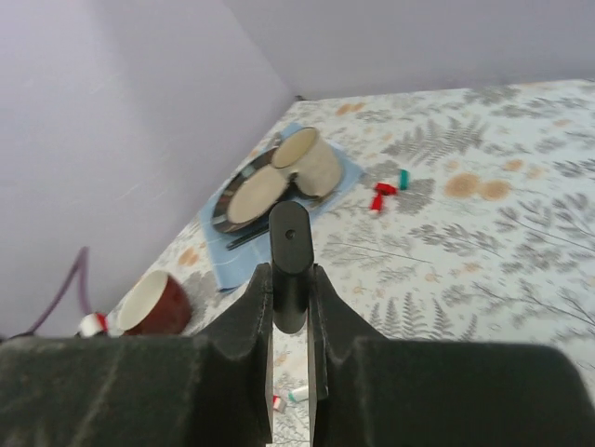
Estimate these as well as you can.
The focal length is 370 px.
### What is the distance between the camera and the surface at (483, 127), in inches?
Looks like 18.7 inches.

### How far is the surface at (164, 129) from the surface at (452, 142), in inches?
It comes to 24.8 inches.

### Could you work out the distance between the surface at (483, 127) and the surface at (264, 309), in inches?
It comes to 18.8 inches.

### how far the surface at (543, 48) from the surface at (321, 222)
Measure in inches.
Around 14.1 inches, point to point.

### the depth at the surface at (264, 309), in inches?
It's 3.9 inches away.

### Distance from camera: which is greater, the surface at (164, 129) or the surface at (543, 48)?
The surface at (164, 129), I'd say.

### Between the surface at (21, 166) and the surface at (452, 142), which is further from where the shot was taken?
The surface at (21, 166) is further.

